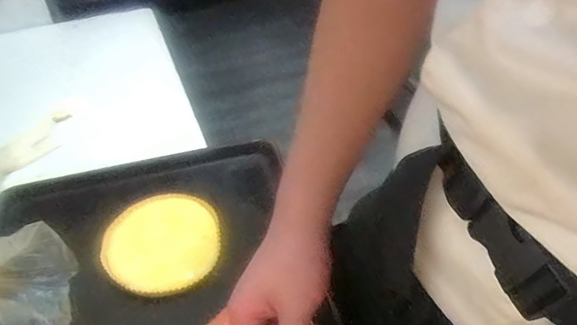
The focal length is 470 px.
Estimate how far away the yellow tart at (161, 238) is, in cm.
61.5
